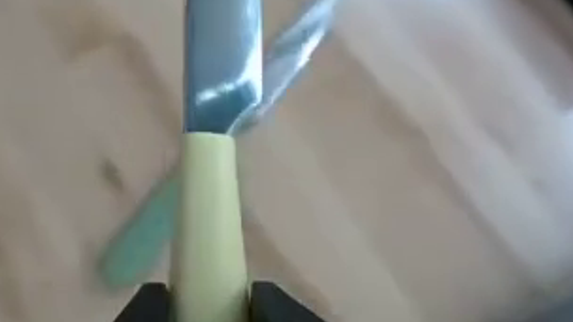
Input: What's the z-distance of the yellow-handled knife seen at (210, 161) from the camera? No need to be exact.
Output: In camera coordinates, the yellow-handled knife seen at (210, 161) has a depth of 11 centimetres.
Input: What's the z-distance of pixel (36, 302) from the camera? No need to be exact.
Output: In camera coordinates, pixel (36, 302) has a depth of 25 centimetres.
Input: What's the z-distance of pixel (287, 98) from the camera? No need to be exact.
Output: In camera coordinates, pixel (287, 98) has a depth of 33 centimetres.
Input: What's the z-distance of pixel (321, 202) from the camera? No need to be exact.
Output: In camera coordinates, pixel (321, 202) has a depth of 31 centimetres.
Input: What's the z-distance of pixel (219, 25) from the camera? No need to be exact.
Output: In camera coordinates, pixel (219, 25) has a depth of 13 centimetres.
